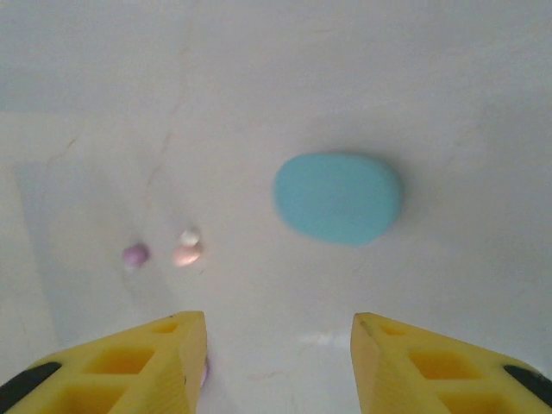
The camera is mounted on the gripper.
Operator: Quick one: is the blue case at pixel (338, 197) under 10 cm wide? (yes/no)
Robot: Yes.
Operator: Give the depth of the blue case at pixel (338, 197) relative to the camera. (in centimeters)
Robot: 15.1
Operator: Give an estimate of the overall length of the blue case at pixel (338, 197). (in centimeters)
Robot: 6.0
